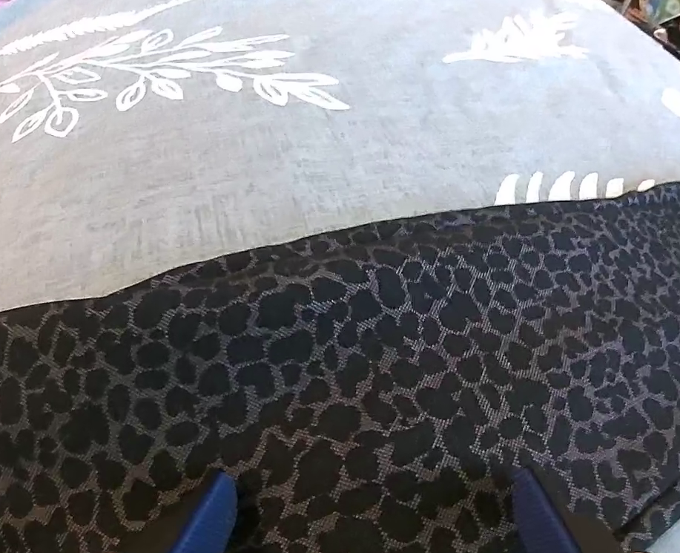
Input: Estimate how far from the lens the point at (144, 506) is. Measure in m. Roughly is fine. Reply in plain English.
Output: Looking through the camera, the point at (144, 506) is about 0.11 meters away.
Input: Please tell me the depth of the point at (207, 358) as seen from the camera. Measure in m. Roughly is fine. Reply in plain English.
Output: Along the camera's viewing axis, the point at (207, 358) is 0.13 meters out.
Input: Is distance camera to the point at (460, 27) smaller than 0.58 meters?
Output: yes
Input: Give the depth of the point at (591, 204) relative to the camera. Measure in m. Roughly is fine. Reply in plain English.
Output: The distance from the camera to the point at (591, 204) is 0.21 meters.
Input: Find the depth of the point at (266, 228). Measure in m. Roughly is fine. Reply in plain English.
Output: The camera sees the point at (266, 228) at a depth of 0.20 meters.
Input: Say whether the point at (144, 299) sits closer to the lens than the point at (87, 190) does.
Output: yes
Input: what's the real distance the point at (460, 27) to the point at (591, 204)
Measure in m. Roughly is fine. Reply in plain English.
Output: Going straight from the point at (460, 27) to the point at (591, 204) covers 0.29 meters.
